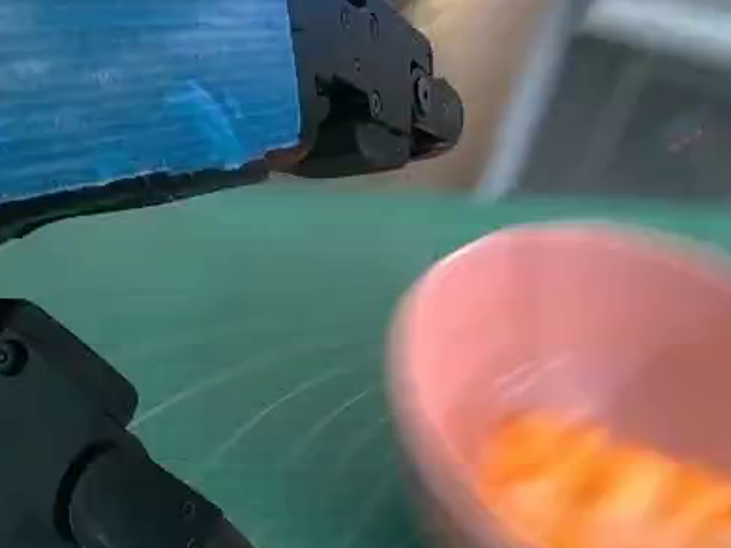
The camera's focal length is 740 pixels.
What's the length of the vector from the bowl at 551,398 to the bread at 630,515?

83 mm

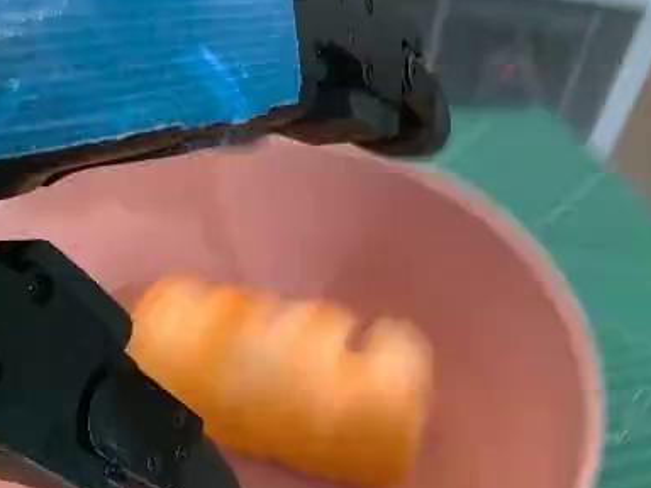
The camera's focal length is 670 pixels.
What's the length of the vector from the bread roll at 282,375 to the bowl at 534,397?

81 mm

